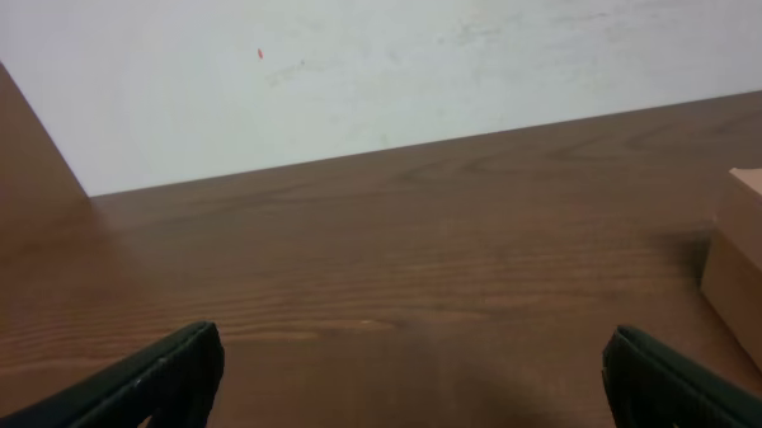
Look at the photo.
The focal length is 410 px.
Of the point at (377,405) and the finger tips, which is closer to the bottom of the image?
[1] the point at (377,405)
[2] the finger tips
[1] the point at (377,405)
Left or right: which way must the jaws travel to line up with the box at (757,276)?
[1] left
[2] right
[2] right
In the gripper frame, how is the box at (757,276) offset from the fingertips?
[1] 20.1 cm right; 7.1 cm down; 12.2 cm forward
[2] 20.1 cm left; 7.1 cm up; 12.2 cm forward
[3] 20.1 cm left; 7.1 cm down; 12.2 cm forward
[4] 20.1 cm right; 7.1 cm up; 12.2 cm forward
[1] 20.1 cm right; 7.1 cm down; 12.2 cm forward
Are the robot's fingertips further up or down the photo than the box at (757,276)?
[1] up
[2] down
[2] down
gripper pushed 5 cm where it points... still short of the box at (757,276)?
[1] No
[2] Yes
[2] Yes
